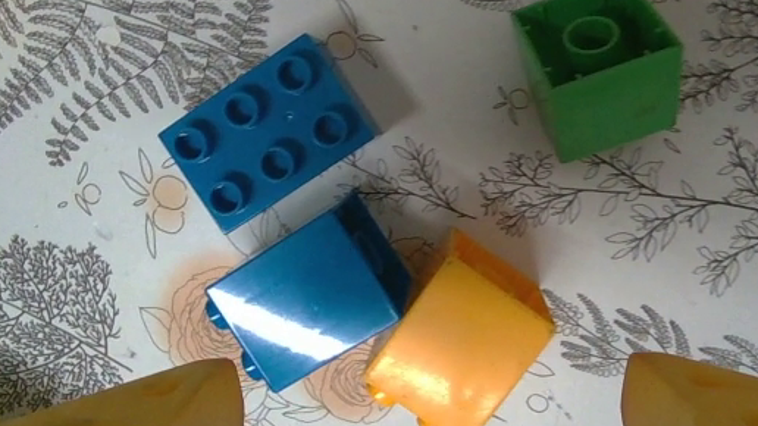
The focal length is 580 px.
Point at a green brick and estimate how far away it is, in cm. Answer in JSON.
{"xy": [603, 56], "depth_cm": 13.6}
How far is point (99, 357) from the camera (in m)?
0.176
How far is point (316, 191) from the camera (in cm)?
16.6
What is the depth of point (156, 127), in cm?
16.7
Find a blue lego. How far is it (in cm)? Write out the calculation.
Pixel: (276, 128)
Opposite edges: (191, 184), (344, 82)
Span in the image = √((344 - 191)² + (184 - 82)²) = 184 px
True span ≈ 4.8 cm
Depth = focal length · true span / span in the image = 580 · 4.8 / 184 = 15.1 cm
